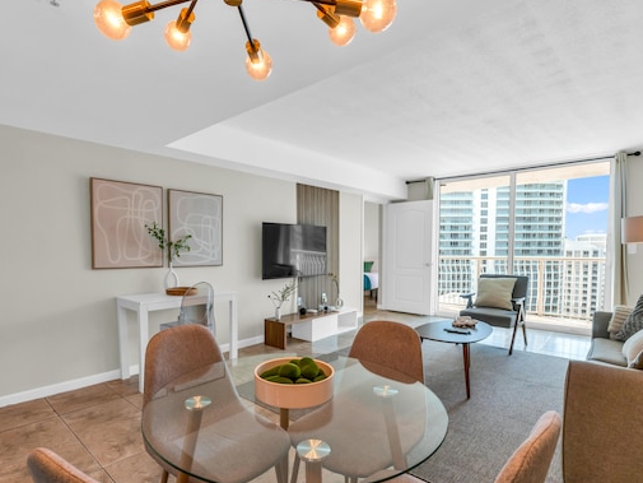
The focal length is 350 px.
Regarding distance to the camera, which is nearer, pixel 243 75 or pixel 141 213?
pixel 243 75

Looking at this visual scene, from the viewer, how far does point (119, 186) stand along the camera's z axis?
3.13m

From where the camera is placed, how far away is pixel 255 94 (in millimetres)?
2169

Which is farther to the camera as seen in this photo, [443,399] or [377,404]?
[443,399]

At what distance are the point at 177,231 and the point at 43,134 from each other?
139 cm

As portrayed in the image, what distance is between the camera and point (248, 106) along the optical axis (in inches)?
92.0

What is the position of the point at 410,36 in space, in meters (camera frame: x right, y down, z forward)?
(0.40, -0.94, 1.62)

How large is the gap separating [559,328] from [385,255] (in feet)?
9.26

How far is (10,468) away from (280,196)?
358cm

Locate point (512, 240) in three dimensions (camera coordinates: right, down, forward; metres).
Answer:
(2.99, -0.03, 5.72)

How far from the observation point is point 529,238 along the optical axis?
572 cm

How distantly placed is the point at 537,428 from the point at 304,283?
4.38m

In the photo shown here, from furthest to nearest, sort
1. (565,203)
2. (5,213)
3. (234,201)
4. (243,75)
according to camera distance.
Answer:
(565,203)
(234,201)
(5,213)
(243,75)

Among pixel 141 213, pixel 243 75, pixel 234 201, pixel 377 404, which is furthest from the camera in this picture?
pixel 234 201

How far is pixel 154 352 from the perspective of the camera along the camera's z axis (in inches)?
63.9

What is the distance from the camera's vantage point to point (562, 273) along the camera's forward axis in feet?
18.6

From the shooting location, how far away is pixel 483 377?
3415mm

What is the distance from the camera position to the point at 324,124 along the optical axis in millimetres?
3521

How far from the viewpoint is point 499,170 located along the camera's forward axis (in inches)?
224

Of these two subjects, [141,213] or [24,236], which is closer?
[24,236]

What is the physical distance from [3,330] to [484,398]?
12.6 feet

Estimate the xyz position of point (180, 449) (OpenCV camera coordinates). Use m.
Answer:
(-0.48, 0.70, 1.16)

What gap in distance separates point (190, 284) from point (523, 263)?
512 centimetres
